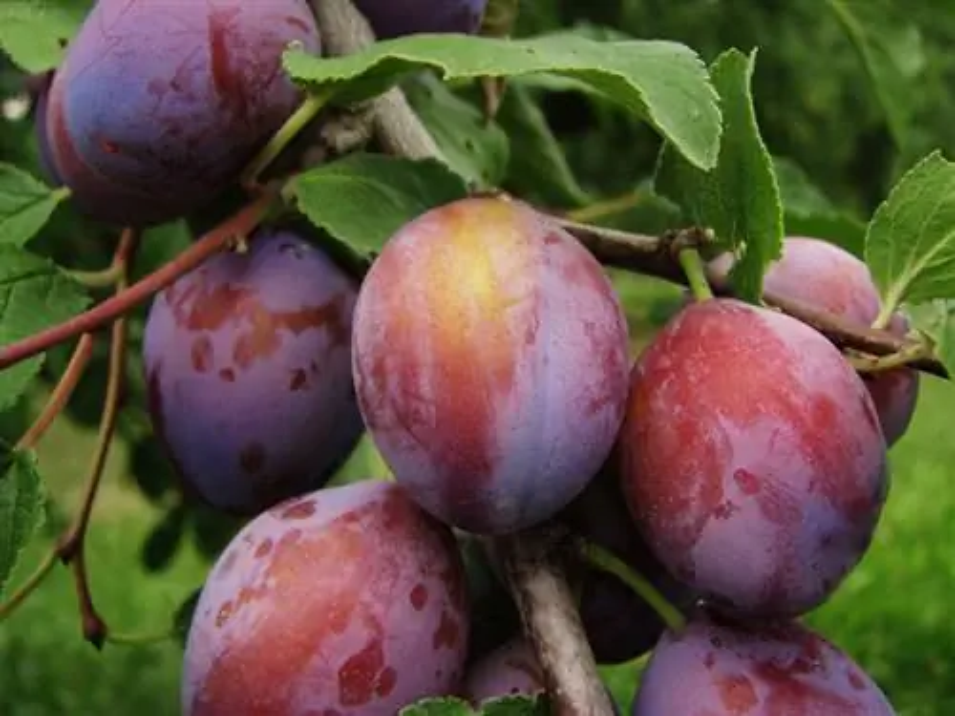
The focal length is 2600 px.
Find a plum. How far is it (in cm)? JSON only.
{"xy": [489, 365], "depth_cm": 35.7}
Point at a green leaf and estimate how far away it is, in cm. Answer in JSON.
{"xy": [575, 56], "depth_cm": 36.4}
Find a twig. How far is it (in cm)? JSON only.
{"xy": [100, 459], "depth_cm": 45.1}
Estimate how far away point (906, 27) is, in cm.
57.9
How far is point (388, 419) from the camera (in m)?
0.362
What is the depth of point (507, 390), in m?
0.356
